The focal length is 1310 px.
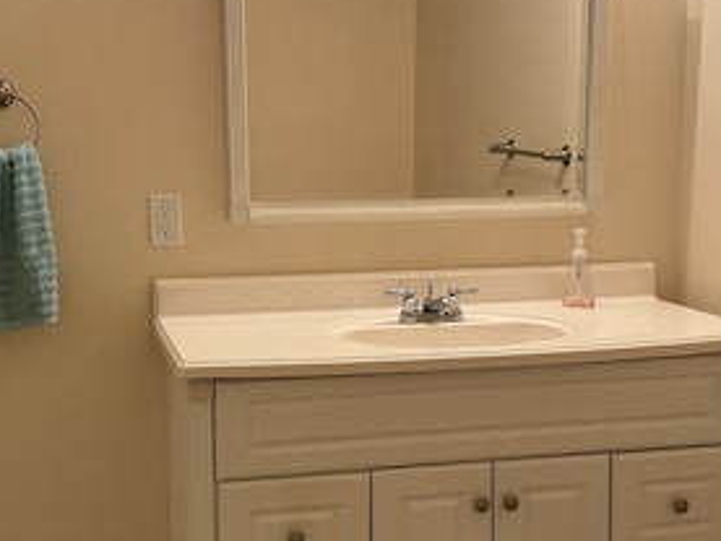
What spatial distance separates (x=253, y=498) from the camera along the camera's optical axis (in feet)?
7.42

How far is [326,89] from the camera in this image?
2.69m

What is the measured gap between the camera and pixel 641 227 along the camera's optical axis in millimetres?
2933

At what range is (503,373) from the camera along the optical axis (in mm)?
2344

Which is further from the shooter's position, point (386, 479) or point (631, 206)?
point (631, 206)

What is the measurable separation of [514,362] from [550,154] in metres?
0.70

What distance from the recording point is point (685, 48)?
2.88 m

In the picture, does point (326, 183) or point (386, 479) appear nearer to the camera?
point (386, 479)

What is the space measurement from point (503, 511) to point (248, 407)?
511mm

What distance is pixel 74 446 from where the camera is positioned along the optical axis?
2698mm

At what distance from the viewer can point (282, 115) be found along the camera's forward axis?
269 centimetres

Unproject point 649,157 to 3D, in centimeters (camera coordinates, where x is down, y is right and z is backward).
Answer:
(-25, 64, -291)

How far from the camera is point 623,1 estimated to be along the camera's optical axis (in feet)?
9.33

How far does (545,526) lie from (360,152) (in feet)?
2.82

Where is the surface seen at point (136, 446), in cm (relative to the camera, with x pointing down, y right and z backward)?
(37, -47, -273)

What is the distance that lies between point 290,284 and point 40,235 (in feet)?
1.70

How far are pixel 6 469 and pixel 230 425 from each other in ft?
2.21

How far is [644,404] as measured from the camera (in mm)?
2430

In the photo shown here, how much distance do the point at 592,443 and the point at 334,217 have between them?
2.38ft

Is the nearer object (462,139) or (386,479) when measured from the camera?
(386,479)

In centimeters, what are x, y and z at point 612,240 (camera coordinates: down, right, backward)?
(-7, 56, -292)
